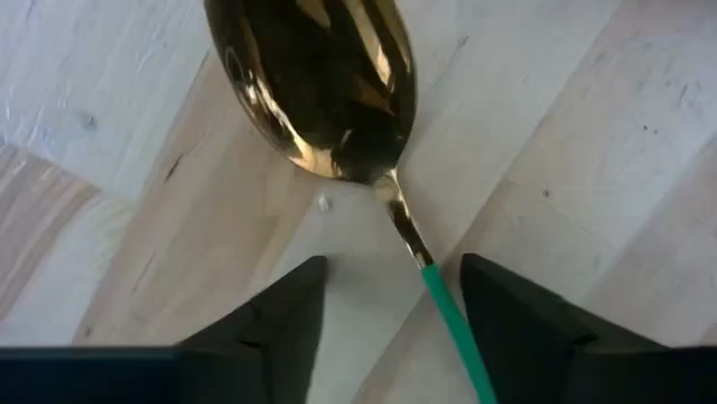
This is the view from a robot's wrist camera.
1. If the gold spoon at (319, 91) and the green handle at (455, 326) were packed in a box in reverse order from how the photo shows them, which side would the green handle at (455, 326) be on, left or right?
left
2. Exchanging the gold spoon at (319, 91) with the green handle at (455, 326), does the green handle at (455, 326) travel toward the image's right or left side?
left
